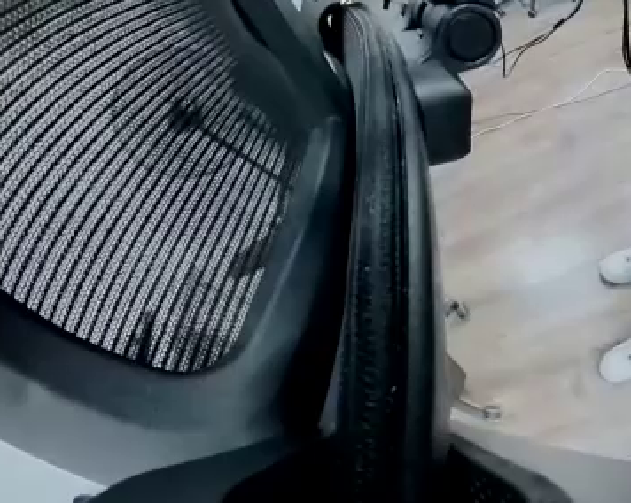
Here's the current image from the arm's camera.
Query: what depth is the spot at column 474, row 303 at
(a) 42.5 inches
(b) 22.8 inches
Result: (a)
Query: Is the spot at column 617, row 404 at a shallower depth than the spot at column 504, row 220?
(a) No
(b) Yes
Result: (b)
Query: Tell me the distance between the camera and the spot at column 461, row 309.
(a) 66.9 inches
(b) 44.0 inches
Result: (b)
